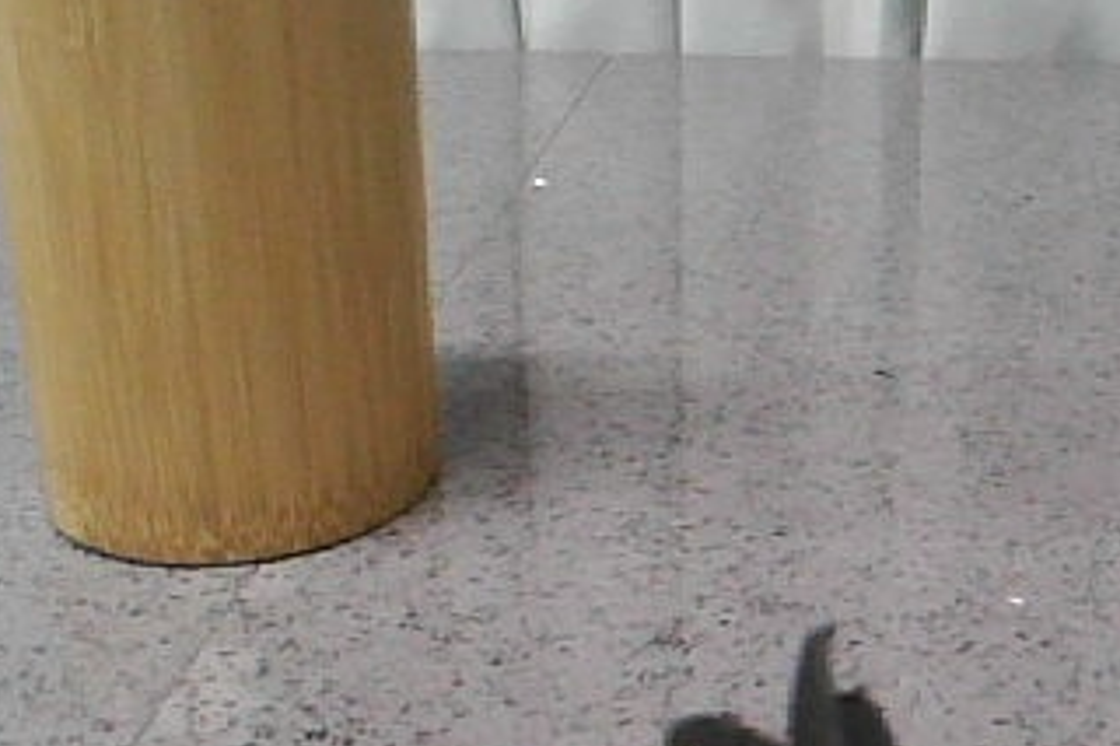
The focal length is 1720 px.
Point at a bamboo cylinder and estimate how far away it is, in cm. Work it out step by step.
Pixel: (197, 194)
Endpoints: (6, 213), (425, 178)
Size in pixels = √((425 - 6)² + (213 - 178)²) = 420 px
Real size ≈ 7.7 cm
Distance from the camera = focal length × real size / size in pixels = 1720 × 7.7 / 420 = 31.5 cm
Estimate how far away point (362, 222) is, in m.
0.330
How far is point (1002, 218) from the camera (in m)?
0.551
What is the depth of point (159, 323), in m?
0.319
